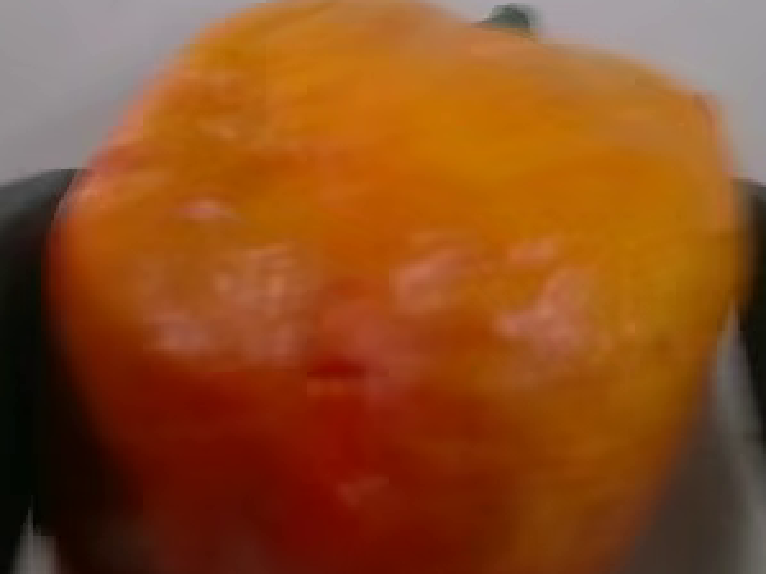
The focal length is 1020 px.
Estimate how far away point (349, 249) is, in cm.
6.7
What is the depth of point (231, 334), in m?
0.07
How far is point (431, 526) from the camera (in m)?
0.06
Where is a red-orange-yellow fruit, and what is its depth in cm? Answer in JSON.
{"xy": [395, 262], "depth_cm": 6.6}
